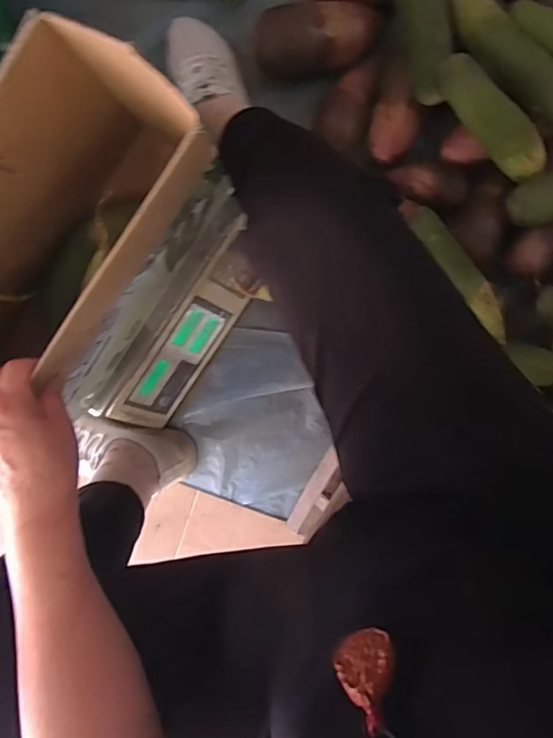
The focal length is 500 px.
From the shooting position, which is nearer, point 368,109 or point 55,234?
point 55,234

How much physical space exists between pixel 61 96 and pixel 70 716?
0.450 m

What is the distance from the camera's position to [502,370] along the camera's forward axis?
0.427 meters

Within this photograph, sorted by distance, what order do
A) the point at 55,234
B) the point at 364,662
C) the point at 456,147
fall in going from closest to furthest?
1. the point at 364,662
2. the point at 55,234
3. the point at 456,147

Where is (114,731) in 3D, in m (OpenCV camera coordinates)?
(-0.101, 0.223, 0.334)

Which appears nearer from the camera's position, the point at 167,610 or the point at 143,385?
the point at 167,610

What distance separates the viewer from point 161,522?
807 millimetres

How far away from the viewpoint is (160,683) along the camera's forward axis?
573 mm

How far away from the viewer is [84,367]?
19.87 inches

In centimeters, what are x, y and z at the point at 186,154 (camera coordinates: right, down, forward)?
(-6.4, -15.4, 34.2)

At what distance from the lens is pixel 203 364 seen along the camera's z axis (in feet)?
2.391

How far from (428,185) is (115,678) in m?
0.615

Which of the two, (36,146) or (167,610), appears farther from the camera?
(167,610)

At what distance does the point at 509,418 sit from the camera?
434 mm

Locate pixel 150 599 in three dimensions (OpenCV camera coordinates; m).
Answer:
(-0.143, 0.255, 0.589)

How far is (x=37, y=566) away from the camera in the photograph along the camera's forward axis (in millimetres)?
339

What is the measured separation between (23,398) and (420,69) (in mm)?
563

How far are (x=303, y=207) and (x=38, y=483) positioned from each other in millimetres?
272

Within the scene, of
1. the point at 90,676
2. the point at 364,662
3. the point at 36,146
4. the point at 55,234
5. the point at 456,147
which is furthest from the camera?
the point at 456,147

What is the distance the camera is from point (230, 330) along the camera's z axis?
726 millimetres

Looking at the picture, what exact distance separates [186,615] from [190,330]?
34.2cm

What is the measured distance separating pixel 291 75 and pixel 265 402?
46.9 cm

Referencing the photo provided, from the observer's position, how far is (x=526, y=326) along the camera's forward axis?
688mm
